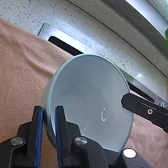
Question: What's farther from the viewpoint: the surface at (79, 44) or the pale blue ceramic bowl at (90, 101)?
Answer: surface at (79, 44)

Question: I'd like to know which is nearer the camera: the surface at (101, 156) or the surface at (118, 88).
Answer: surface at (101, 156)

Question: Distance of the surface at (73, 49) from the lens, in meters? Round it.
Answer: 0.30

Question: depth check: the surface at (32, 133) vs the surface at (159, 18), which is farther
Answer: surface at (159, 18)

